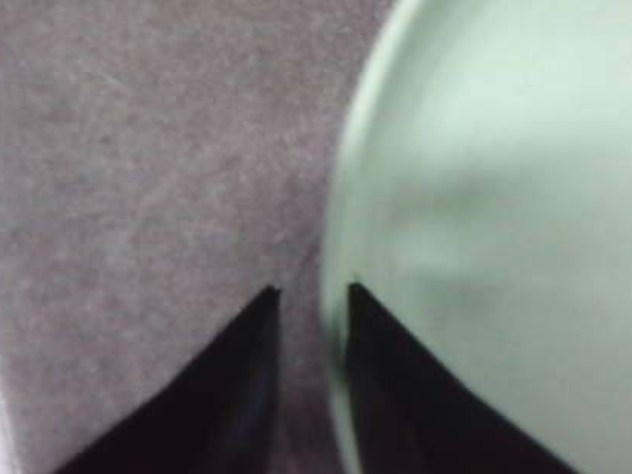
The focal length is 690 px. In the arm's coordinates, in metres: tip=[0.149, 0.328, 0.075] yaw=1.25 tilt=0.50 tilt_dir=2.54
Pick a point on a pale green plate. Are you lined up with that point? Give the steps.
Pale green plate: at (560, 198)
Where the gripper would land: (307, 301)
Offset right in the image ≈ 0.060 m
Offset up in the image ≈ 0.021 m
Image right, in the arm's axes = (cos(yaw), sin(yaw)) = (cos(1.25), sin(1.25)) = (0.315, 0.949)
Image up, in the arm's axes = (-sin(yaw), cos(yaw)) = (-0.949, 0.315)
Move = offset right * image right + offset up * image up = 0.060 * (0.315, 0.949) + 0.021 * (-0.949, 0.315) = (-0.001, 0.064) m
Goal = tip + move = (0.149, 0.328) + (-0.001, 0.064) = (0.148, 0.392) m
Distance to move = sqrt((-0.001)^2 + 0.064^2) = 0.064 m
Lined up (within 0.02 m)? 0.064 >= 0.02, so no
